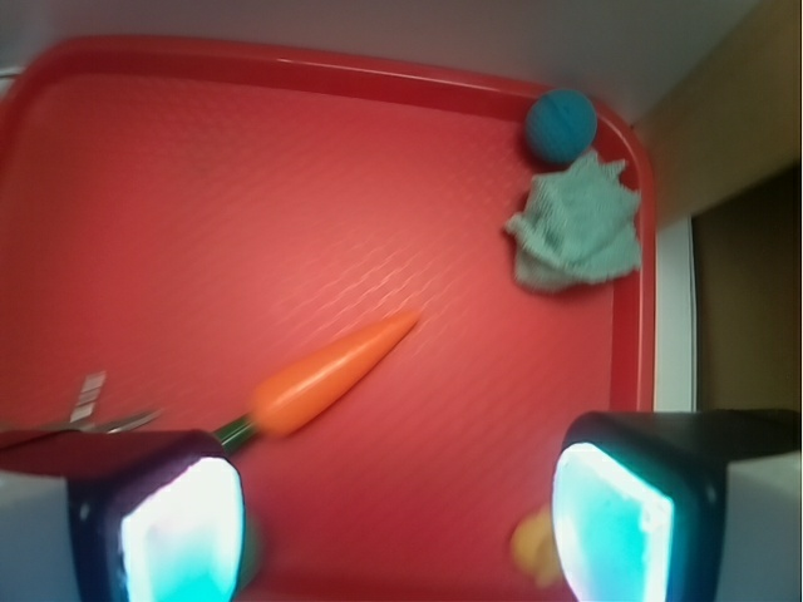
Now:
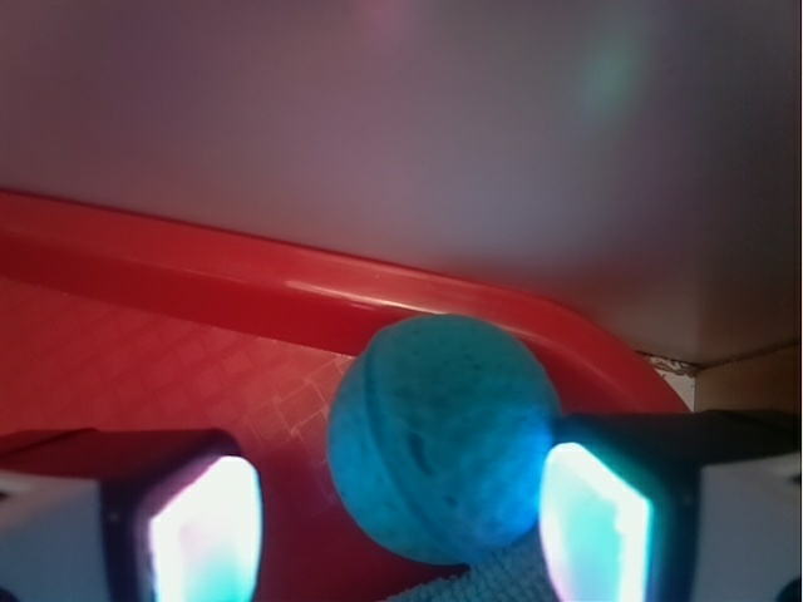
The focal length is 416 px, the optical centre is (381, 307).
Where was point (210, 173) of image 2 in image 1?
[475, 47]
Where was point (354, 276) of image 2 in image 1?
[514, 86]
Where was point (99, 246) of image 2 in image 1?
[419, 78]
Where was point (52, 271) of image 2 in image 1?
[390, 92]
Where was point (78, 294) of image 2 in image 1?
[398, 103]
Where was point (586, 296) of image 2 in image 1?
[592, 91]
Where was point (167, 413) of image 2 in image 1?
[447, 143]
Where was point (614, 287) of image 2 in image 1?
[601, 85]
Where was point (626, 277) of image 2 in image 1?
[605, 80]
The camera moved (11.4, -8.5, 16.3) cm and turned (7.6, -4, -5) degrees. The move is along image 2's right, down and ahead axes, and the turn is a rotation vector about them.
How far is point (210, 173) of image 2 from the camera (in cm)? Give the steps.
In image 1: (475, 47)
Lens distortion: too large to triangulate
Estimated depth ≈ 7.7 cm
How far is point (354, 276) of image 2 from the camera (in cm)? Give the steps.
In image 1: (514, 86)
Lens distortion: small
With the camera's turn undone = (514, 86) rotated by (-7.6, 4, 5) degrees = (554, 161)
Parallax in x = 554 - 354 = 200 px
Pixels from centre = 554 - 381 = 173 px
Depth = (focal length * move right - pixels from centre * move ahead) / parallax = (416 * 11.4 - 173 * 16.3) / 200 = (4742.4 - 2819.9) / 200 = 1922.5 / 200 = 9.6 cm
